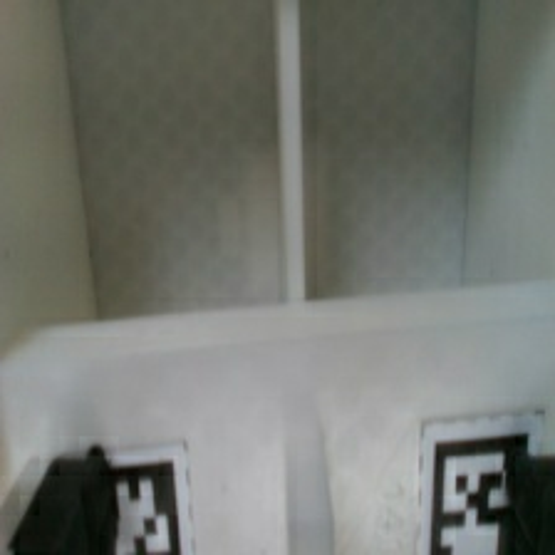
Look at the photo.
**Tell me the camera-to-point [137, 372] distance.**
7.0 cm

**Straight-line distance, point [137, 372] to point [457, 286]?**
11.0 cm

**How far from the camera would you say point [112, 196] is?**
12.5 cm

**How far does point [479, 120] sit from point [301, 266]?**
6.1 cm

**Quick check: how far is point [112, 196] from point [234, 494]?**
7.3 cm

